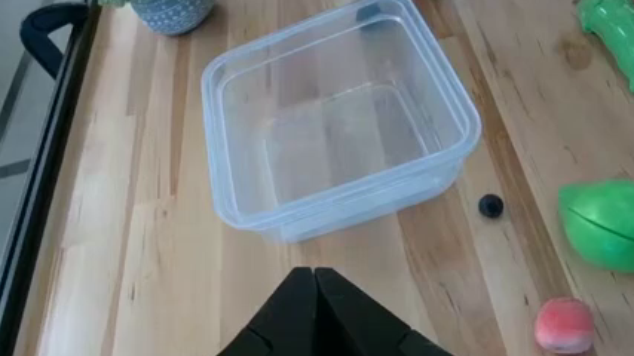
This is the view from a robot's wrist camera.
the small dark berry near (492, 205) side-to-side offset = Right 12.7 cm.
